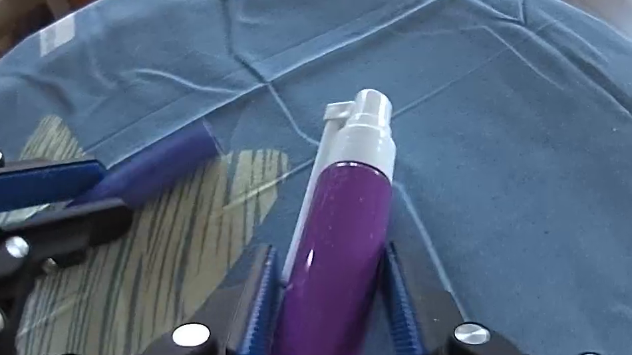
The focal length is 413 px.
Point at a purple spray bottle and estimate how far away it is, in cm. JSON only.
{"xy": [344, 220], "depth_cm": 11.3}
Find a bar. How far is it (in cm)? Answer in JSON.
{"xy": [163, 167], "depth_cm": 15.1}
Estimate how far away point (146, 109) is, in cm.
18.2
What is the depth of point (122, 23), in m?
0.225
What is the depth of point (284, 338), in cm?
9.9
